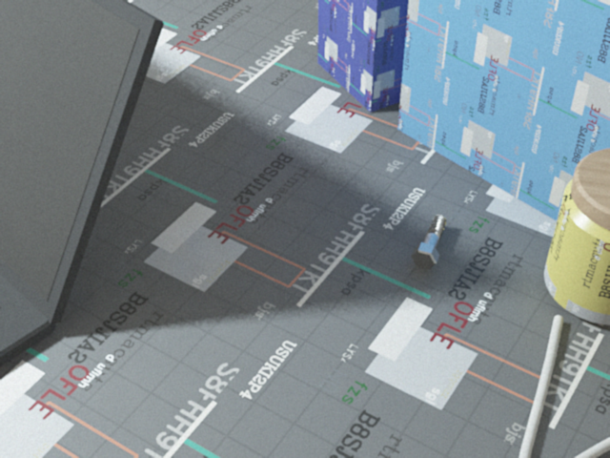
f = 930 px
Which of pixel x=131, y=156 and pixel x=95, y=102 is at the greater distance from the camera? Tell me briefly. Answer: For pixel x=131, y=156 versus pixel x=95, y=102, the deeper object is pixel x=131, y=156.
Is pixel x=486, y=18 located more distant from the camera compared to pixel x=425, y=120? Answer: No.
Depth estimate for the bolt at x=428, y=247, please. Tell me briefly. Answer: Relative to the camera, the bolt at x=428, y=247 sits at a depth of 63.3 centimetres.
